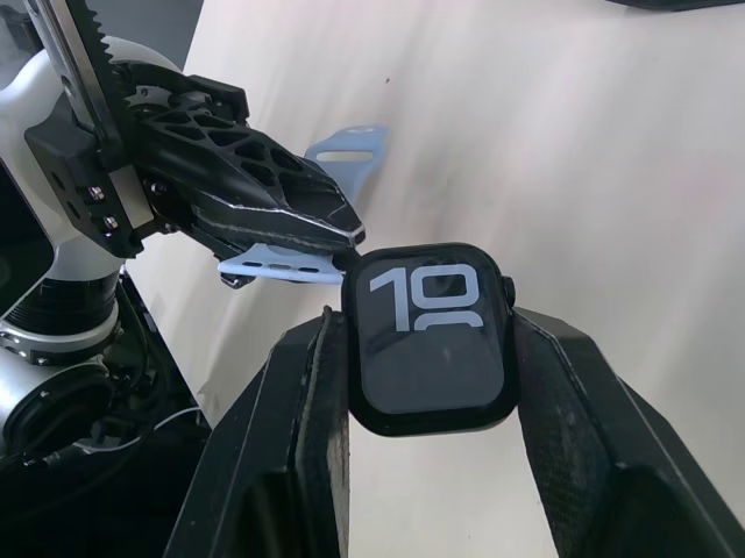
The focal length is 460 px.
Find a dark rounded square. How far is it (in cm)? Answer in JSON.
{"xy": [425, 307], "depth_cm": 9.6}
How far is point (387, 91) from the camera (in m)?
0.256
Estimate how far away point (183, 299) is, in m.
0.407
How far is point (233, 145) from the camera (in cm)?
10.9
